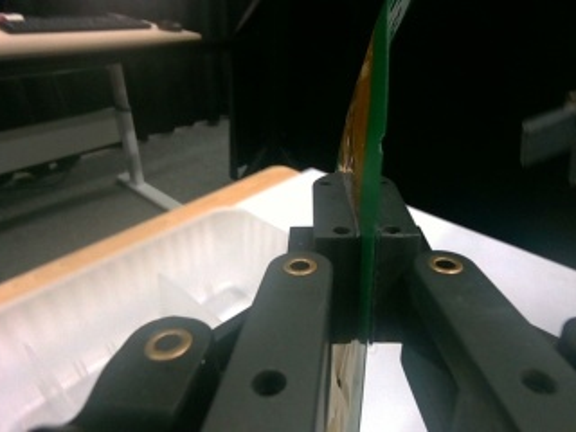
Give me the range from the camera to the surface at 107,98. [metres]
Estimated at 1.955 m.
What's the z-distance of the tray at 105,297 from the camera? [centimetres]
Close to 31.8 cm.
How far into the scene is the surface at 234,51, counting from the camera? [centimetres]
135.8 cm from the camera.
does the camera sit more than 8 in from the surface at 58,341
yes
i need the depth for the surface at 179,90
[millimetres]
Roughly 2392 mm.
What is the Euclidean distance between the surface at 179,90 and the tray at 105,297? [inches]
My estimate is 89.8 in.
